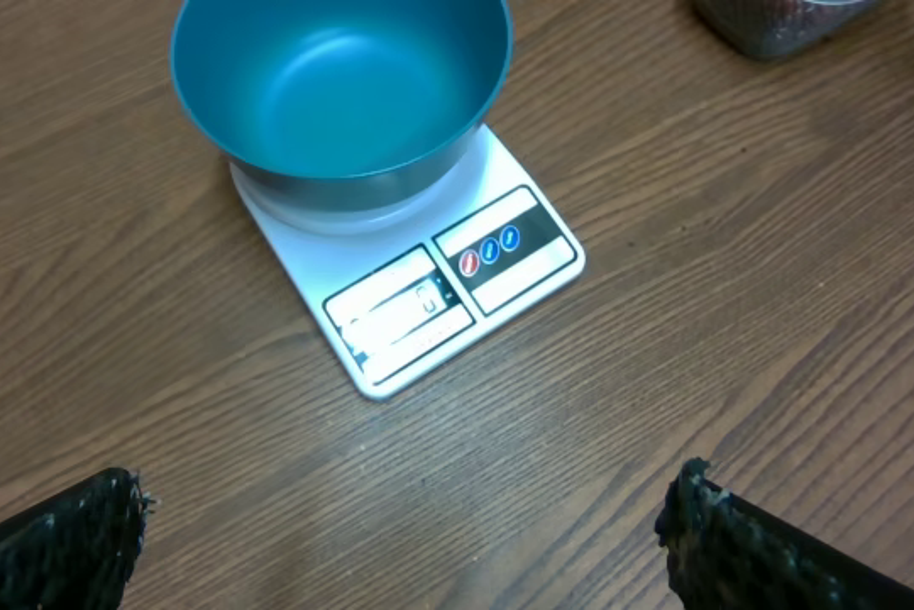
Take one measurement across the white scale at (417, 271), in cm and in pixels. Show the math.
True size ≈ 15.1 cm
Edge pixels: (298, 289), (514, 157)
Size in pixels = √((514 - 298)² + (289 - 157)²) = 253 px
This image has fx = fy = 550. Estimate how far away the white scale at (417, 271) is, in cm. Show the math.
Distance from the camera = focal length × true size / size in pixels = 550 × 15.1 / 253 = 32.8 cm
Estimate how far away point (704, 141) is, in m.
0.364
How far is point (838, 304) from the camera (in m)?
0.322
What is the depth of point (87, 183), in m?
0.361
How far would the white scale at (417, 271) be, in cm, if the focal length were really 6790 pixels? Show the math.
Distance from the camera = focal length × true size / size in pixels = 6790 × 15.1 / 253 = 405.3 cm
